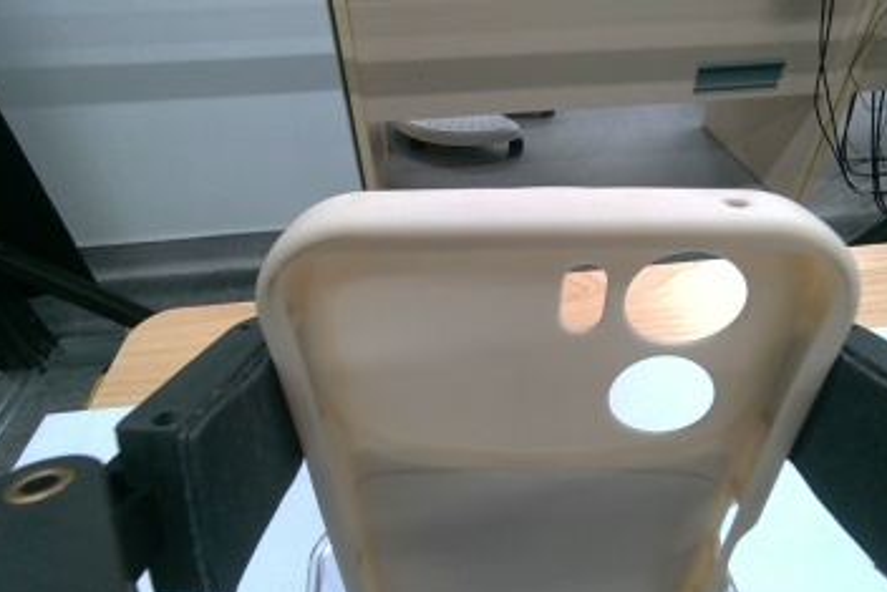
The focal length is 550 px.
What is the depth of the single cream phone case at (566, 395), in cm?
8.1
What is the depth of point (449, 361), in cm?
8.1
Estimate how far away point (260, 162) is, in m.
1.253
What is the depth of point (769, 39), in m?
1.232
